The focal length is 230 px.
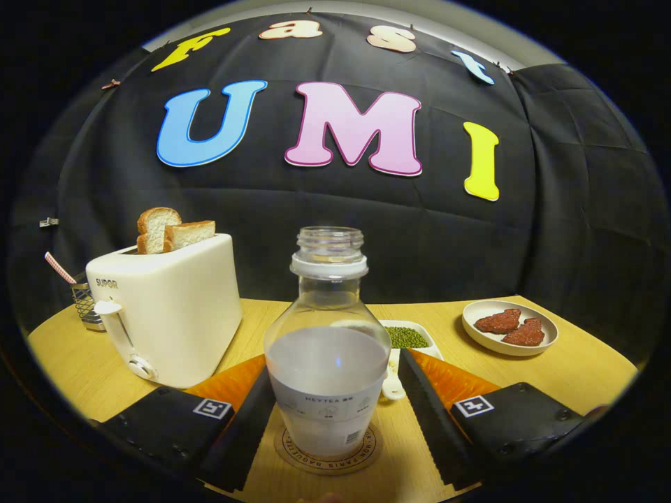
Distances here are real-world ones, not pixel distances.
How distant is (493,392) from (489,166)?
30.50 inches

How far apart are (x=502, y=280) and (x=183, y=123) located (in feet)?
3.82

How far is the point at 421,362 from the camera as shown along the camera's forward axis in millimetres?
109

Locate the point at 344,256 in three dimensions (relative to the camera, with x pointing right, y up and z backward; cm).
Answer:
(0.3, -0.2, -8.7)

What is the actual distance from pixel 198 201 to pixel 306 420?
0.54 meters

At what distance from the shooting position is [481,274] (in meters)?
0.64

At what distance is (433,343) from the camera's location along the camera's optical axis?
0.28 metres

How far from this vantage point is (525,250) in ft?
2.20

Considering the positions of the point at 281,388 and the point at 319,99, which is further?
the point at 319,99

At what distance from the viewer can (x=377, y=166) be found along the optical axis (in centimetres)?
51.5

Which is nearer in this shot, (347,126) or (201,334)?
(201,334)

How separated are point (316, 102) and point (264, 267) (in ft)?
1.61

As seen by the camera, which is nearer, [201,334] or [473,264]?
[201,334]

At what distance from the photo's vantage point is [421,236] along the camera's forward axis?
57.1 cm

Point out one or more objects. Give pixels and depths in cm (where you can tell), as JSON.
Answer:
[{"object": "bottle", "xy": [327, 349], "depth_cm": 8.2}, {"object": "plate", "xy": [509, 328], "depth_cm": 28.6}, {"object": "coaster", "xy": [330, 465]}, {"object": "toaster", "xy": [168, 311], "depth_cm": 15.2}]

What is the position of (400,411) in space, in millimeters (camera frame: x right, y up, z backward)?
(64, -185, -170)

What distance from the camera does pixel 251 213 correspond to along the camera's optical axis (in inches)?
19.30

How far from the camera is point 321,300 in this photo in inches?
3.61
